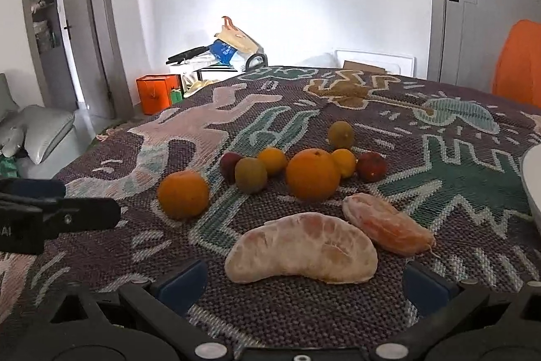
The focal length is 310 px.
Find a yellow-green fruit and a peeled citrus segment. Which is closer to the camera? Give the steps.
Yellow-green fruit: at (251, 175), depth ~ 23.4 cm
Peeled citrus segment: at (393, 229), depth ~ 17.9 cm
Compare the depths: 17.9 < 23.4
Closer: peeled citrus segment
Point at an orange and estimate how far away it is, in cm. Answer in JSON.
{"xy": [182, 194], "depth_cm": 20.8}
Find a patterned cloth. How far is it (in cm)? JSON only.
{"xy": [453, 146], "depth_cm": 28.5}
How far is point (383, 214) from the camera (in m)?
0.189
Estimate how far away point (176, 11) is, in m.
1.935
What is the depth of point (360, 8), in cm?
146.7
